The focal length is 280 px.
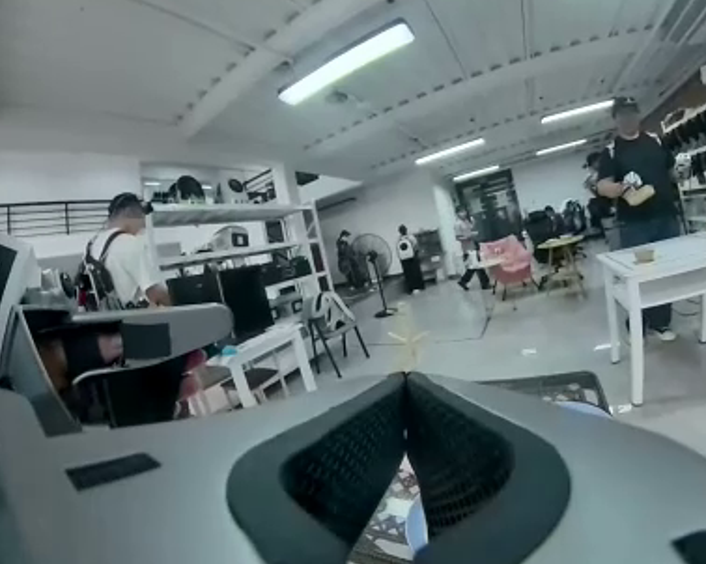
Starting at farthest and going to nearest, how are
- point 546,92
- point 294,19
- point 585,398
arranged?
point 546,92, point 294,19, point 585,398

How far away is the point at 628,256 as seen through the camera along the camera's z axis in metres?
1.148

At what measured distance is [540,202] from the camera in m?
4.759

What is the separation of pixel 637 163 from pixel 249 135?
12.833 feet

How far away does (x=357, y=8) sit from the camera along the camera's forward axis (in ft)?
4.334

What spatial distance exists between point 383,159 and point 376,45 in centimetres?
380.2

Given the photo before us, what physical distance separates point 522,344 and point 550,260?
4.888 ft

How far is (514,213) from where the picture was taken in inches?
197.70

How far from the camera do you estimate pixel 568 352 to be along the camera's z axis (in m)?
1.847

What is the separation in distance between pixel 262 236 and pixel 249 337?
164.06 inches

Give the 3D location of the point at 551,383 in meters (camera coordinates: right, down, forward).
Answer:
(0.576, 0.328, 0.705)

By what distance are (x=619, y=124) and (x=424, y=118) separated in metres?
2.956

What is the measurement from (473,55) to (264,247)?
2.977 m

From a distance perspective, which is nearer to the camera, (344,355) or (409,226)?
(344,355)

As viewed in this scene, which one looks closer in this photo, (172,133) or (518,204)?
(172,133)

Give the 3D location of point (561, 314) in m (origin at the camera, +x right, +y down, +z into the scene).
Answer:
(2.185, 0.419, 2.519)

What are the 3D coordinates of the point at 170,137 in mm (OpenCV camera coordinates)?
(-2011, -1449, 2612)

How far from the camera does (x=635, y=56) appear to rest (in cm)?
160.2

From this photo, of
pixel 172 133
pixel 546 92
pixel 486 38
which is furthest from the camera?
pixel 546 92

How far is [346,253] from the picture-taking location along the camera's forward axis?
580.7 cm

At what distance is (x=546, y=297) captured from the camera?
3141mm

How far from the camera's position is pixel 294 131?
338.5 cm

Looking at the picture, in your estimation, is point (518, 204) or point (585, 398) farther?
point (518, 204)
